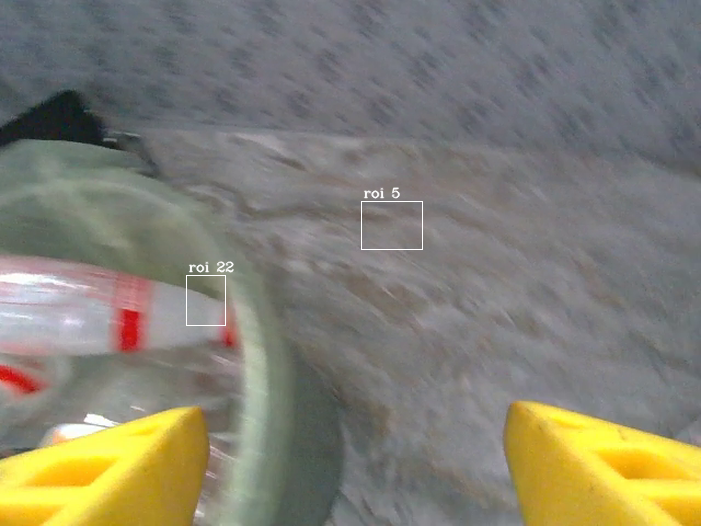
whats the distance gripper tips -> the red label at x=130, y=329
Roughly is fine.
7 inches

